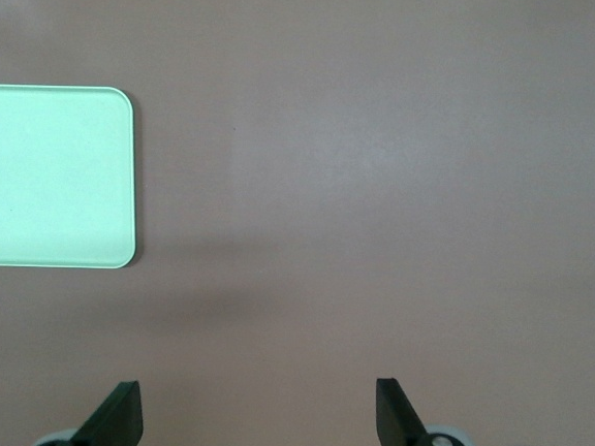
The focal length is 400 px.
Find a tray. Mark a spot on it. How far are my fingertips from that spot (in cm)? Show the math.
Where the fingertips would meet: at (259, 385), depth ≈ 16.4 cm
Tray: at (42, 155), depth ≈ 58.7 cm
Forward = object depth − fingertip depth = 58.7 − 16.4 = 42.3 cm
Right of the fingertips ≈ -34.9 cm
Down from the fingertips ≈ -18.5 cm
Distance = √(forward² + right² + down²) = √(42.3² + (-34.9)² + (-18.5)²) = 57.9 cm
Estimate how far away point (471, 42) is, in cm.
57.1
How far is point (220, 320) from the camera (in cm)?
62.0
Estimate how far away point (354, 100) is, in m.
0.58
